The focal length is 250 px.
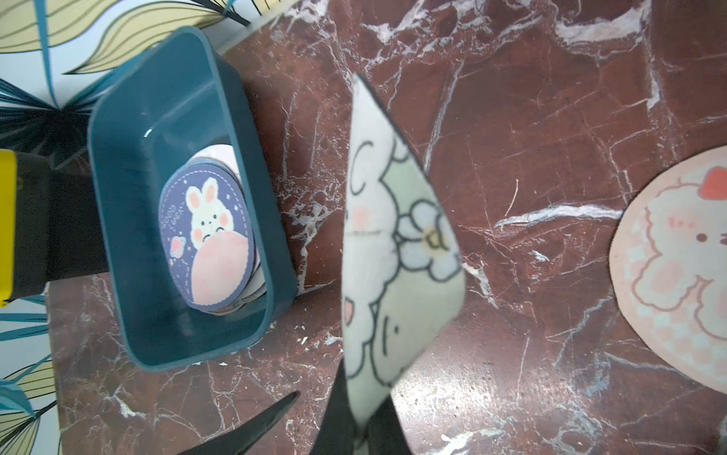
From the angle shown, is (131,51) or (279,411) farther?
(131,51)

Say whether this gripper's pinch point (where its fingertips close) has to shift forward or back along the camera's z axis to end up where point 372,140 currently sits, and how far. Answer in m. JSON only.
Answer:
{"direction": "back", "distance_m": 0.037}

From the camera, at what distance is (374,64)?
29.4 cm

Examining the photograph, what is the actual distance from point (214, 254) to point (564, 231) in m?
0.38

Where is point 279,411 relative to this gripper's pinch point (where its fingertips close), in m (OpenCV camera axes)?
(-0.044, 0.048, 0.048)

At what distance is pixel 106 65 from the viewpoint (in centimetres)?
38.2

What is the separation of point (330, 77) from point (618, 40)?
275 millimetres

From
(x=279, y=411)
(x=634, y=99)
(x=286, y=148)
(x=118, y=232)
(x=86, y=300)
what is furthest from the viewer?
(x=86, y=300)

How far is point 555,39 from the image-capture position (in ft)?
0.77

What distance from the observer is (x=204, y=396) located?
0.38 m

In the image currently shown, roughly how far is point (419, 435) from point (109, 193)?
0.49 meters

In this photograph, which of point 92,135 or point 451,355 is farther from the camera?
point 92,135

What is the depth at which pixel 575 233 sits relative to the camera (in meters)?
0.23

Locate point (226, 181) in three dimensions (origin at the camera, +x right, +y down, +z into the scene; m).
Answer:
(-0.161, -0.049, 0.316)

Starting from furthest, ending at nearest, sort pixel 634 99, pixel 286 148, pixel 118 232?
pixel 118 232 > pixel 286 148 > pixel 634 99

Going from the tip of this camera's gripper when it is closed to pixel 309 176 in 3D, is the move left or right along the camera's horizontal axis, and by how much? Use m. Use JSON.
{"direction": "left", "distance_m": 0.059}

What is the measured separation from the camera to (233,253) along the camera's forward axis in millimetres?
315

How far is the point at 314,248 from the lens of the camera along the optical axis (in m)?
0.32

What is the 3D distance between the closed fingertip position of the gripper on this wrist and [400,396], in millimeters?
226

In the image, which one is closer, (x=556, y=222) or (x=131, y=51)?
(x=556, y=222)

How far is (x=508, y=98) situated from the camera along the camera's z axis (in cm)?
24.6

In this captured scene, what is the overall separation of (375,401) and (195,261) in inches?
13.73

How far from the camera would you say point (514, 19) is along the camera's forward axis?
24.6 cm

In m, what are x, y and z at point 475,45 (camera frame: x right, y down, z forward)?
(0.120, -0.168, 0.257)

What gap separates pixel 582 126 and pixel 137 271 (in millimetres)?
549

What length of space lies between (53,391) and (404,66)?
863 mm

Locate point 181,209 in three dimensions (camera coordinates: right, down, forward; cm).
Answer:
(-23.6, -1.8, 34.4)
